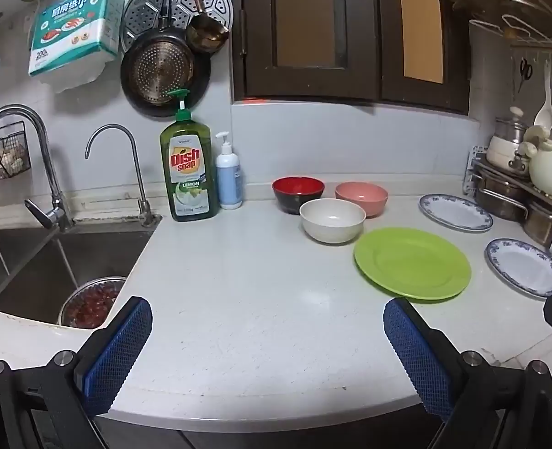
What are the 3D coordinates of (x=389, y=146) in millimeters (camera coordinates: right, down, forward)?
(304, -207, 688)

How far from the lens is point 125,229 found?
0.611 m

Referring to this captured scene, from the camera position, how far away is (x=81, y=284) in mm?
655

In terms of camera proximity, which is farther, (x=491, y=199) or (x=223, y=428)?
(x=491, y=199)

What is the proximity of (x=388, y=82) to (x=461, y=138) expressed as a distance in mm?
284

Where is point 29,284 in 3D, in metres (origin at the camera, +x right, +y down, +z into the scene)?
(-0.576, 0.146, 0.457)

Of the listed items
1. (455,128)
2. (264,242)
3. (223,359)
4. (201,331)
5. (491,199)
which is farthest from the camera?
(455,128)

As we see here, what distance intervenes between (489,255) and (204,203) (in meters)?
0.611

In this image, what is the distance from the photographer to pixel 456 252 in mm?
438

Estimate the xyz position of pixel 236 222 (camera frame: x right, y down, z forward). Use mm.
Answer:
(-86, -5, 604)

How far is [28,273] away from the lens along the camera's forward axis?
18.10 inches

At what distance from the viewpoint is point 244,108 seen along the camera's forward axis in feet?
2.035

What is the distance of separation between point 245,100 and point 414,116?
45.1 centimetres

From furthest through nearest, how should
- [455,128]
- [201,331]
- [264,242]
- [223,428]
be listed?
1. [455,128]
2. [264,242]
3. [201,331]
4. [223,428]

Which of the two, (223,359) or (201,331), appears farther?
(201,331)

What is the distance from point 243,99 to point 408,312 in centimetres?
67.2

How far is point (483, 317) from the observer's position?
316mm

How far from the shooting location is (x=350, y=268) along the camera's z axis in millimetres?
446

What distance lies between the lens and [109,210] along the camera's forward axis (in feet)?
2.206

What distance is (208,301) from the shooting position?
38.0 centimetres

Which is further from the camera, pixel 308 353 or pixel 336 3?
pixel 336 3

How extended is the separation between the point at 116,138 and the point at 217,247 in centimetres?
41.4

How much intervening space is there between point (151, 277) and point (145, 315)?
1.222ft
